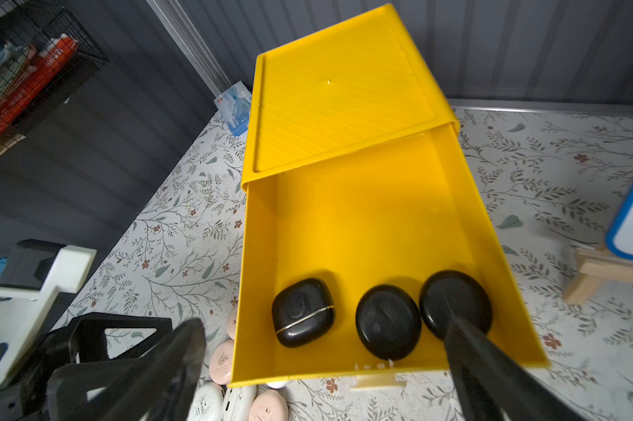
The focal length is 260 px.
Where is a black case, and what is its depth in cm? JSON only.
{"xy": [304, 313], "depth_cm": 20.7}
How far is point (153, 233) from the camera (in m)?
0.557
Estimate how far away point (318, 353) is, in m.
0.208
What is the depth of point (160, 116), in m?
0.664
